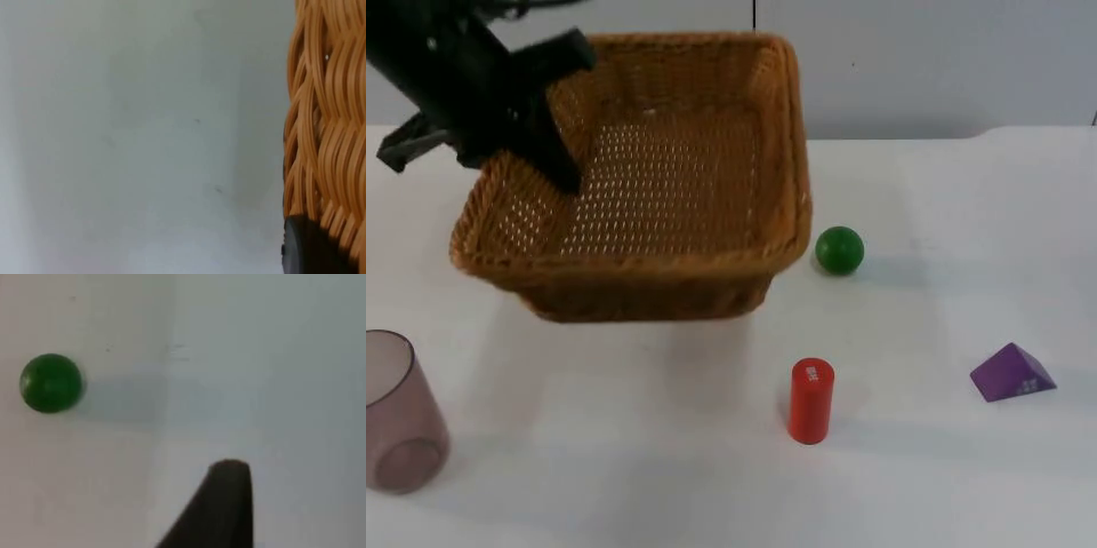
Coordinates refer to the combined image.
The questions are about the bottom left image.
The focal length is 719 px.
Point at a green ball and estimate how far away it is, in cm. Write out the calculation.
Location: (51, 384)
Edges: (38, 357), (64, 410)
Size in pixels = √((64 - 38)² + (410 - 357)²) = 59 px
Actual size ≈ 4.4 cm
Depth = focal length × actual size / size in pixels = 719 × 4.4 / 59 = 53.6 cm
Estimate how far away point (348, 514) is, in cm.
48.8
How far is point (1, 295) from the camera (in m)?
0.618
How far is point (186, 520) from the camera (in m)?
0.095
